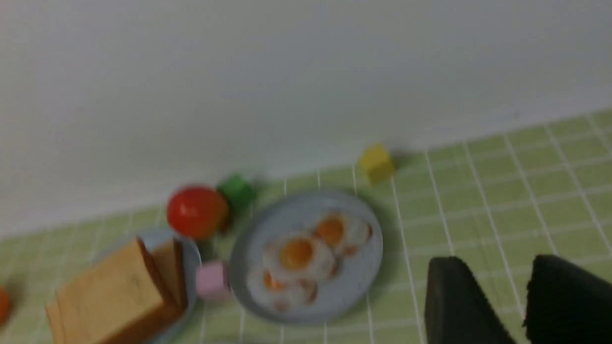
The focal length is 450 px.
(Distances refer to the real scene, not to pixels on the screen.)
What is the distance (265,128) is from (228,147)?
6.6cm

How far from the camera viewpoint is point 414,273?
0.48 metres

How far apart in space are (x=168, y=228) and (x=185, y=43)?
25.1 cm

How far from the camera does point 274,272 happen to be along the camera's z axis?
51.2 centimetres

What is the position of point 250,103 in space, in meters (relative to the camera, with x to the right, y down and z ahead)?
(-0.068, -0.084, 0.556)

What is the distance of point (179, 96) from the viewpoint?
1.794 ft

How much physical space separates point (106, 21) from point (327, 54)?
9.13 inches

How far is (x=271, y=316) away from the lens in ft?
1.60

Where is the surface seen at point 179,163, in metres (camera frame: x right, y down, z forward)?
(-0.180, -0.012, 0.645)

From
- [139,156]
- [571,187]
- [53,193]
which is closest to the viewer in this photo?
[571,187]

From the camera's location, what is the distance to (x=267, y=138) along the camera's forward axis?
605 millimetres

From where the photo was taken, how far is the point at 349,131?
1.945 feet

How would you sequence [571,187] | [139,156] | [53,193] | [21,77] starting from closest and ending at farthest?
[571,187], [21,77], [139,156], [53,193]

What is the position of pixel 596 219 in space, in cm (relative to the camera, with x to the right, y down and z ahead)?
(29.4, 4.8, 45.1)

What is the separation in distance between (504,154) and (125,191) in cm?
53.8

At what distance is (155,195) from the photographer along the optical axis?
0.69 m

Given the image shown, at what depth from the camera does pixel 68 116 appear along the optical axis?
0.57 metres

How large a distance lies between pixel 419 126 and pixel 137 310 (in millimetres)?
399

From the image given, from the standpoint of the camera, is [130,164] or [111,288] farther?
[130,164]

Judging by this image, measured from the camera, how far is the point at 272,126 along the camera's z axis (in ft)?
1.93

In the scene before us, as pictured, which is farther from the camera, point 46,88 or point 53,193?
point 53,193

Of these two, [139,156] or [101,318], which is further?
[139,156]

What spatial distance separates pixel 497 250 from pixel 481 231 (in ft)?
0.09
